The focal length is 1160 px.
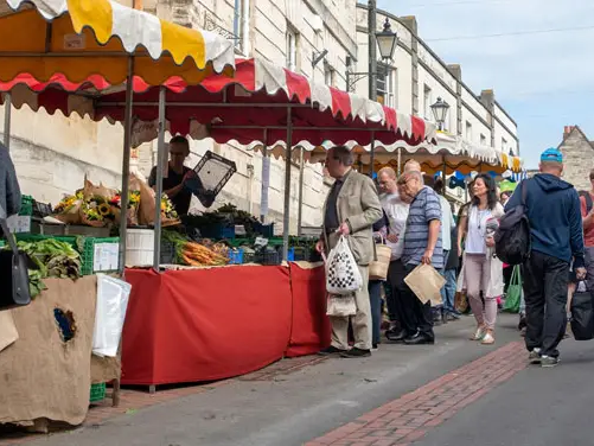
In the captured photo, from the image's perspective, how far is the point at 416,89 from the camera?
40.1 m

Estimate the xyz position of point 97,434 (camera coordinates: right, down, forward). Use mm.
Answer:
(-1174, 1248, 6837)

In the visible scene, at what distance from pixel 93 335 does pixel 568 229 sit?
15.0ft

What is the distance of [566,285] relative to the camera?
32.6 ft

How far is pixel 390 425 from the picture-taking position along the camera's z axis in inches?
287

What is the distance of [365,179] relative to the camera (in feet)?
35.2

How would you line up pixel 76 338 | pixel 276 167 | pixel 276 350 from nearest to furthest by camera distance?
pixel 76 338 → pixel 276 350 → pixel 276 167

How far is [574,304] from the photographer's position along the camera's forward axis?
10.3 m

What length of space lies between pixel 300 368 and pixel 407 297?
247 cm

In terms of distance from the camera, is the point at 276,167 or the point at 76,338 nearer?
the point at 76,338

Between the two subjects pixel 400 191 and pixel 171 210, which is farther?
pixel 400 191

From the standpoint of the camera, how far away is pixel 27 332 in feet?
22.0

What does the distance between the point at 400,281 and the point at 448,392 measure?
336 centimetres

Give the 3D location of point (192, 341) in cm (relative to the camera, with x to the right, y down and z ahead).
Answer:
(-78, 88, 863)

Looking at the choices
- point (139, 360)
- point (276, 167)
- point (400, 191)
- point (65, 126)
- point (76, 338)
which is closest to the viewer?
point (76, 338)

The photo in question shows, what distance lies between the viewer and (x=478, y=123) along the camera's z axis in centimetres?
5294

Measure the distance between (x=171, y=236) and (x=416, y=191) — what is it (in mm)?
3656

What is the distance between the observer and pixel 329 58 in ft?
96.3

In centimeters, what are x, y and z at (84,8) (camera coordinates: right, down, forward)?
(-114, -115, 622)

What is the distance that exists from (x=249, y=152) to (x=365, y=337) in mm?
12293

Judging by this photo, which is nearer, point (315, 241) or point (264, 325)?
point (264, 325)

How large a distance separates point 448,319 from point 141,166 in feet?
17.1

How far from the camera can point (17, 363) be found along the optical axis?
662cm
